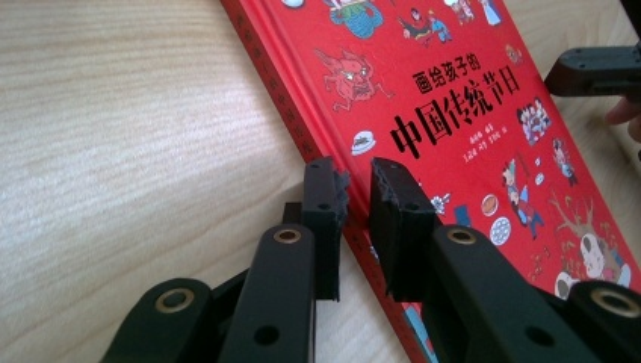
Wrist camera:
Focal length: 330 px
Q1. Find the distance between the point at (218, 24) and the camera. (Unit: meters)
A1. 0.108

Q2. which one is more distant the point at (628, 170) or the point at (479, 156)
A2. point at (628, 170)

Q3. Could you tell me how far apart the point at (218, 24) and the point at (277, 223) really are (meters)?
A3. 0.068

Q4. How far is the point at (625, 236) from where the picture was taken (meters)?
A4. 0.233

Q5. Which is nearer to the camera, would you say: the point at (461, 256) or the point at (277, 223)?
A5. point at (461, 256)

Q6. What's the camera depth reading for the point at (40, 327) (meters)?
A6. 0.069

Q7. Please determine how far apart the point at (628, 170) and the point at (40, 327) are. (Unit: meters)
A7. 0.369

Q8. What distance is there between the point at (625, 236) and the point at (461, 256) (meters)?
A8. 0.256

